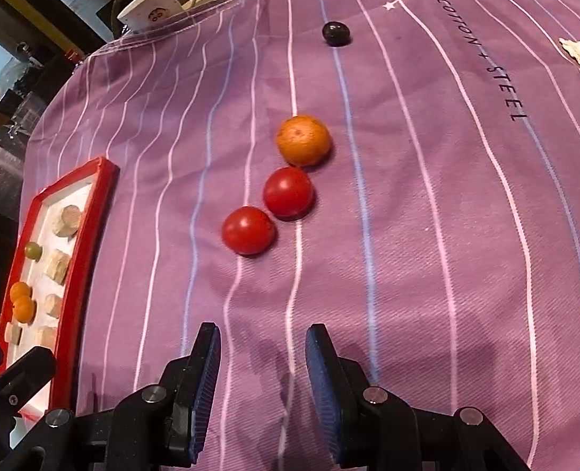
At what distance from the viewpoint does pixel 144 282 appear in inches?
9.66

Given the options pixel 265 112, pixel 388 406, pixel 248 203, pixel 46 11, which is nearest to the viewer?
pixel 388 406

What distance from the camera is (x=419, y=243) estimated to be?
6.75 inches

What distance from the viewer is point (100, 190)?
0.302m

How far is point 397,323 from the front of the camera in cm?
15.7

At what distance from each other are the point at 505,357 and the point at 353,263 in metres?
0.101

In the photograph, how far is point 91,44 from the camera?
1.352 metres

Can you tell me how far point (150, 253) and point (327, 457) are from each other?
0.678 ft

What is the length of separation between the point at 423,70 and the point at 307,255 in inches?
6.68

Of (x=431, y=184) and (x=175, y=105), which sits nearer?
(x=431, y=184)

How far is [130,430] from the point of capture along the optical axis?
0.189 feet

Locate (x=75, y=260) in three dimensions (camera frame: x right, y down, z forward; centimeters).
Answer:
(-20.3, 2.2, 26.1)

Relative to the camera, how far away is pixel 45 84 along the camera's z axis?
1.095m

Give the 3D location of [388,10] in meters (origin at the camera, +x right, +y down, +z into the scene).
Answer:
(0.107, -0.230, 0.266)

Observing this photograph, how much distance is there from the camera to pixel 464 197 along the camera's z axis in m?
0.170

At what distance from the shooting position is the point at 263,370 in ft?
0.568

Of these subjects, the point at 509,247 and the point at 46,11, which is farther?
the point at 46,11

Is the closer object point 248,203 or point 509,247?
point 509,247

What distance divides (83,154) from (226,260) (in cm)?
33.2

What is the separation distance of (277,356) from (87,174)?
0.338 metres

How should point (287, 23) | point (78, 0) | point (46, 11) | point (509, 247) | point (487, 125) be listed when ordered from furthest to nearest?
point (78, 0) > point (46, 11) > point (287, 23) > point (487, 125) > point (509, 247)

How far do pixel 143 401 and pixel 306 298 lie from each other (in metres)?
0.121

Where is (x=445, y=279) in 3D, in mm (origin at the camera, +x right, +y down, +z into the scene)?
(82, 22, 157)
